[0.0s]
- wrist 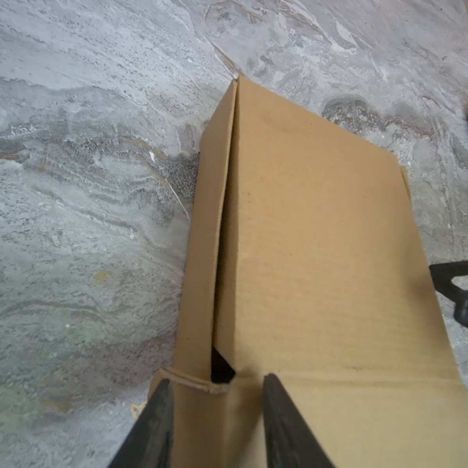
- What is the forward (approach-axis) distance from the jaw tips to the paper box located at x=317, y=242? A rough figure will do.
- 6 centimetres more.
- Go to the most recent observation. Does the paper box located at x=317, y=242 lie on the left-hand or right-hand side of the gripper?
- The paper box located at x=317, y=242? right.
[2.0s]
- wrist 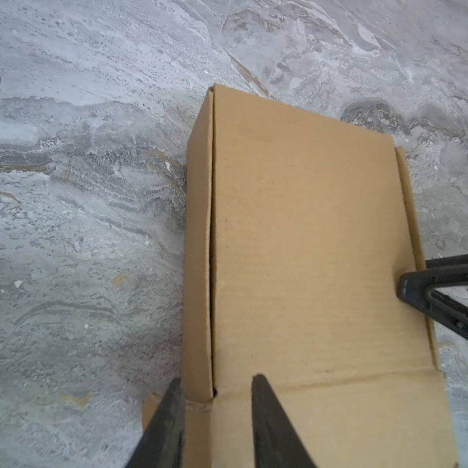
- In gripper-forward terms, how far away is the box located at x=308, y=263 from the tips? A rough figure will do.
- Approx. 6 centimetres.
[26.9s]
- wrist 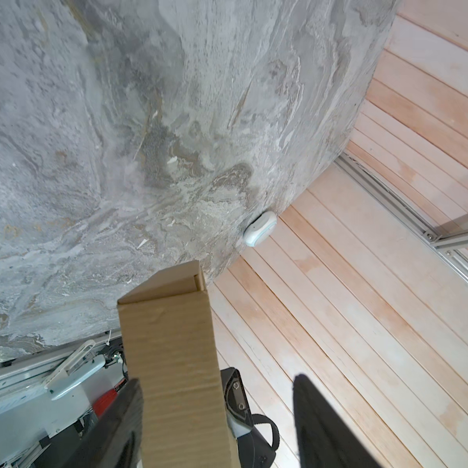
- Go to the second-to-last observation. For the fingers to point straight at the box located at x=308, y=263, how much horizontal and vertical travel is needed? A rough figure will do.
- 5 centimetres to the right and 1 centimetre up.
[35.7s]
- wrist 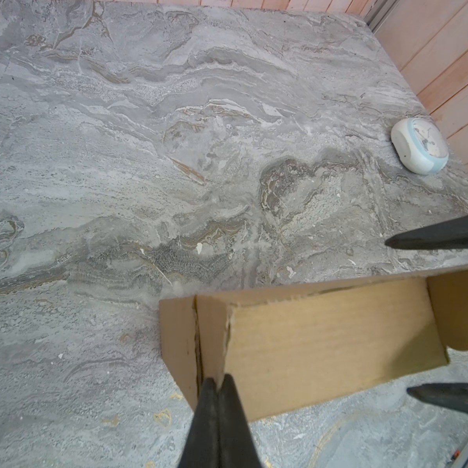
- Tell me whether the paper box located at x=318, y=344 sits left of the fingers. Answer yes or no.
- No
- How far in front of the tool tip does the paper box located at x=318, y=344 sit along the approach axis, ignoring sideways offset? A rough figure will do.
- Close to 3 centimetres.
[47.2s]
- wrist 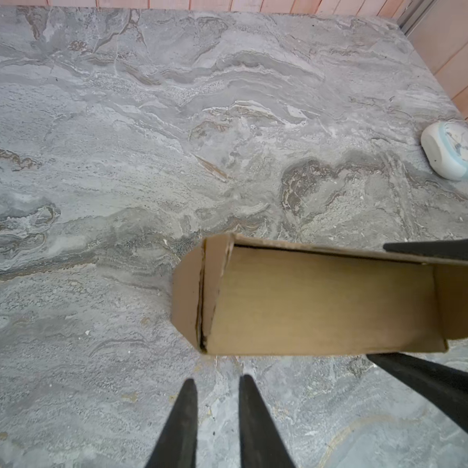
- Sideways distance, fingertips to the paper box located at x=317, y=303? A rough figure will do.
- My estimate is 5 centimetres to the right.
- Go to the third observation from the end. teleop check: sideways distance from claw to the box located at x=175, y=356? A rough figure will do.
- For the box located at x=175, y=356: 2 centimetres to the left.
